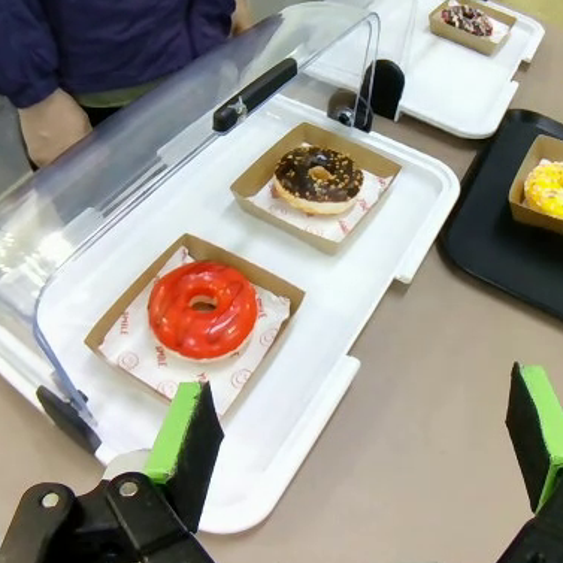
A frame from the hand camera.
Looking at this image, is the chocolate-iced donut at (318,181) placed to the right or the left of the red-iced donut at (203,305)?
right
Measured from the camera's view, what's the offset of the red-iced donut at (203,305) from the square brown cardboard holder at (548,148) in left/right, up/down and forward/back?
left by 38.4 cm, then down by 16.3 cm, then back by 18.9 cm
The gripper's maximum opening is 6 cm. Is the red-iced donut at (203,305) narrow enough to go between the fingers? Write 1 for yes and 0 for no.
0
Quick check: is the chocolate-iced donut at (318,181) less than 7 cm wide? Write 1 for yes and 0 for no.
0
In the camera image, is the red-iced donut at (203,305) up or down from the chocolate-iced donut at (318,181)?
down
